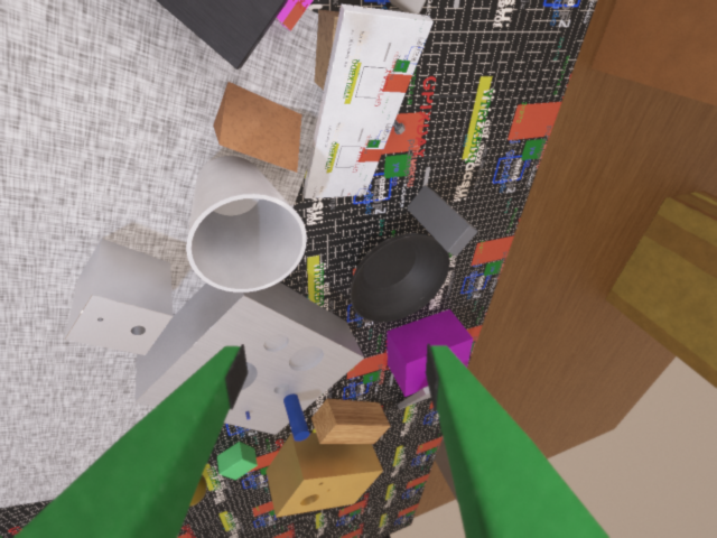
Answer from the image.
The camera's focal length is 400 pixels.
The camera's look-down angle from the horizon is 46 degrees.
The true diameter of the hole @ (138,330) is 1.1 centimetres.
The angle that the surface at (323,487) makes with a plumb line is 90 degrees.
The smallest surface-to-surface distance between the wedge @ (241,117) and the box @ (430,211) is 15.9 centimetres.
